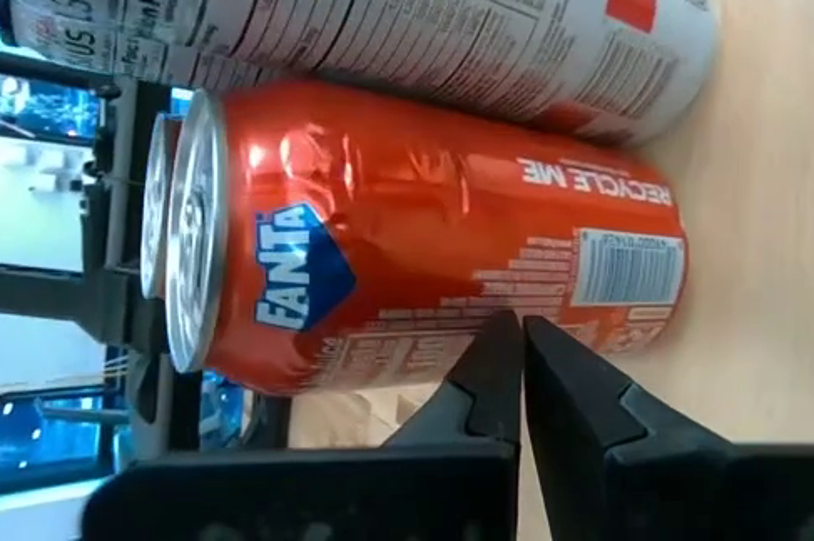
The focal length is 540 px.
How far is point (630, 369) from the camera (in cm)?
17.1
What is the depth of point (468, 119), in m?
0.123
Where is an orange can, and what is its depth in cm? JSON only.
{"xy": [438, 273], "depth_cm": 10.1}
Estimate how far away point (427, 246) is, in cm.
9.9
